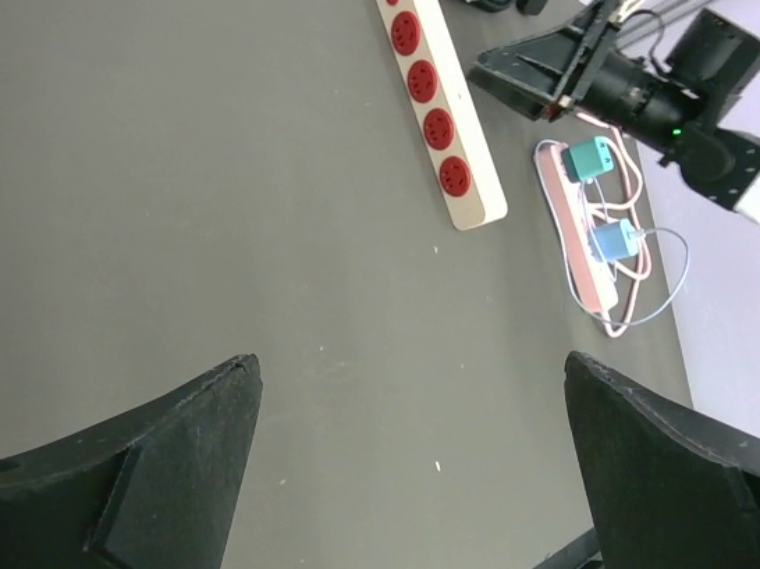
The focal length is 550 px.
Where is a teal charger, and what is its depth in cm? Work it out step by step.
Position in the image: (586, 159)
Edges: (565, 168), (610, 151)
Size in pixels = sqrt((610 - 565)^2 + (168 - 151)^2) = 48 px
True size ≈ 5.2 cm
Distance from the camera = focal length * true size / size in pixels = 550 * 5.2 / 48 = 59.6 cm
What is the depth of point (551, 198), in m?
0.630
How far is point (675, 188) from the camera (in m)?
0.875
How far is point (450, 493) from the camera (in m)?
0.445
